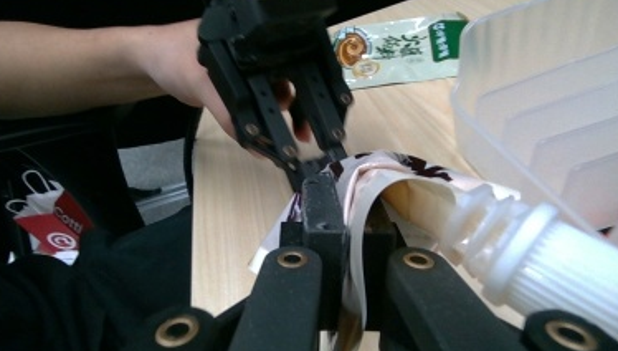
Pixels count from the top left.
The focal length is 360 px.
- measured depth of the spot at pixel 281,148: 190 millimeters.
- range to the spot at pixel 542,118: 211 millimeters.
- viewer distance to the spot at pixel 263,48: 196 millimeters.
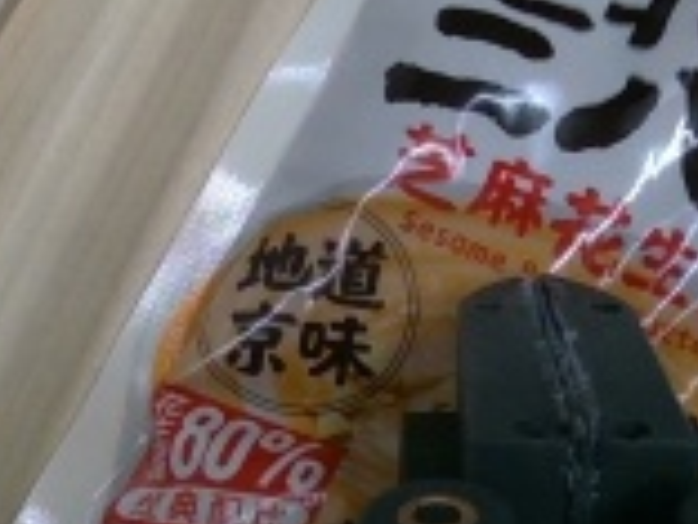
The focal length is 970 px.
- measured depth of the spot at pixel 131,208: 125 millimeters.
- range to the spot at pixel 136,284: 121 millimeters.
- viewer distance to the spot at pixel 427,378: 93 millimeters.
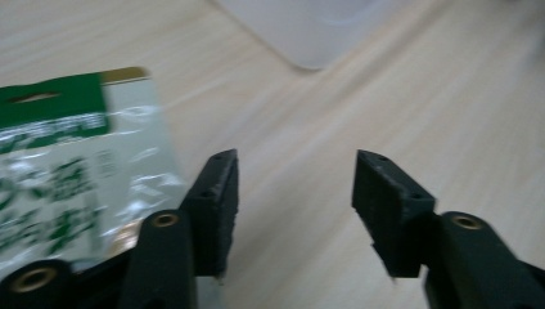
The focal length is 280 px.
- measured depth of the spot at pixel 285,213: 159 millimeters.
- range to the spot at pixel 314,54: 189 millimeters.
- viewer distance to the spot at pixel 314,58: 193 millimeters.
